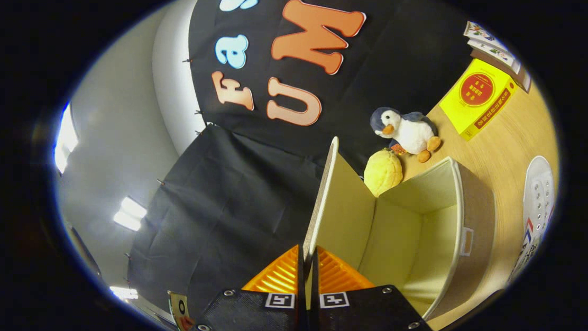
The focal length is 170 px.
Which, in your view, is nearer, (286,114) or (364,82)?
(364,82)

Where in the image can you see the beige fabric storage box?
[478,226]

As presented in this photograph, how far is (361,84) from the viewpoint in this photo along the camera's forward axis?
59.4 centimetres

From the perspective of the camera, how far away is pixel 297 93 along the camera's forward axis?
0.760 m

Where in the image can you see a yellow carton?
[478, 104]

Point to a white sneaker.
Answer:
[539, 200]

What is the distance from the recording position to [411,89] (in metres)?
0.496

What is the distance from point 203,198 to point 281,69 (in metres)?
0.908

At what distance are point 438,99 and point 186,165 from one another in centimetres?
145.5

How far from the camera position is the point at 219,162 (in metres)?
1.083

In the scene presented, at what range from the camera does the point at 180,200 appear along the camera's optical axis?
0.904 meters

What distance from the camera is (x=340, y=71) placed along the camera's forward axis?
0.583 metres

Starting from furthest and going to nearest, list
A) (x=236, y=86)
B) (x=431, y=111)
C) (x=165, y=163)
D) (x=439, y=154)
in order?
(x=165, y=163) > (x=236, y=86) > (x=431, y=111) > (x=439, y=154)

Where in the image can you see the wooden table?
[496,152]

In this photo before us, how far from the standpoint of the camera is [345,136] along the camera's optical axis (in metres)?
0.862

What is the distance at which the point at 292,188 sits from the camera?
1048 millimetres

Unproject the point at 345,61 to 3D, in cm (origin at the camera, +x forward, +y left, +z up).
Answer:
(53.4, -18.7, 46.8)

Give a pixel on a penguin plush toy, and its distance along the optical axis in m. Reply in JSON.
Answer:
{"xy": [406, 131], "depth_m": 0.415}

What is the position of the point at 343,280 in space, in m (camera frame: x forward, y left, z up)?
(0.079, -0.029, -0.079)

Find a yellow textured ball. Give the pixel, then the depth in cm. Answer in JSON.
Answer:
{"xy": [383, 172], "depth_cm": 51.0}

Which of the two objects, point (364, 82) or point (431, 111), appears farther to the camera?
point (364, 82)

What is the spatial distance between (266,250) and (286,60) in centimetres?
107.7

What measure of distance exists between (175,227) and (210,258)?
300 millimetres
